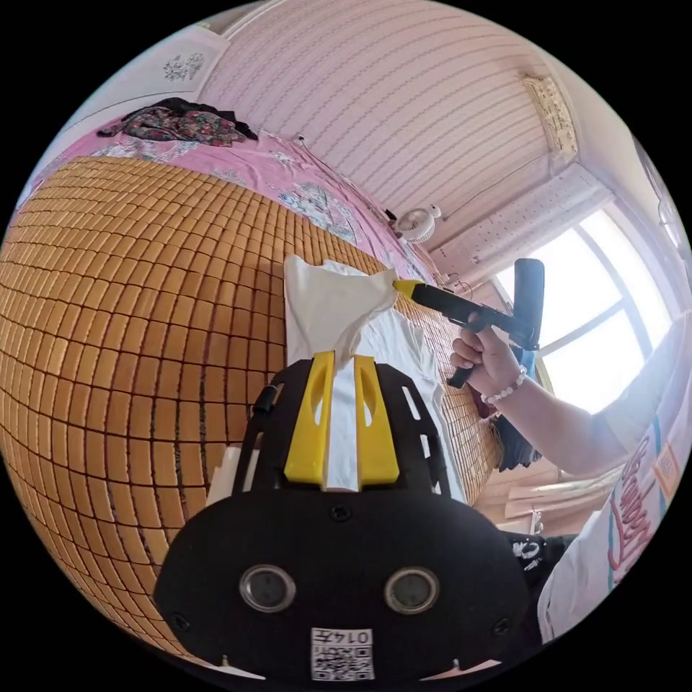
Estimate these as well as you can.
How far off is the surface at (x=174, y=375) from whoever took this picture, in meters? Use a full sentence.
Along the camera's viewing axis, the surface at (x=174, y=375) is 0.215m out.

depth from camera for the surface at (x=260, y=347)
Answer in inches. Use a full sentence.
The range from the camera to the surface at (x=260, y=347) is 12.9in.

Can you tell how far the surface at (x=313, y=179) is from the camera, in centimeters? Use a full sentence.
The surface at (x=313, y=179) sits 93.9cm from the camera.

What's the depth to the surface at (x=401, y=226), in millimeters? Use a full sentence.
The surface at (x=401, y=226) sits 1437mm from the camera.

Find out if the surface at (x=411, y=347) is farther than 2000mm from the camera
no

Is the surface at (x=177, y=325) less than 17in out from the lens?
yes

